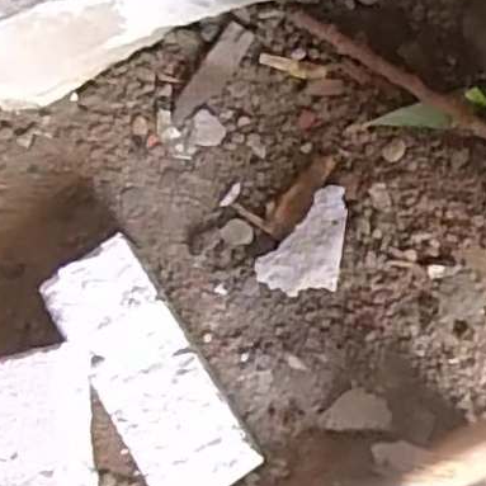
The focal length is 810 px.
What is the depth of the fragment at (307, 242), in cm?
63.9
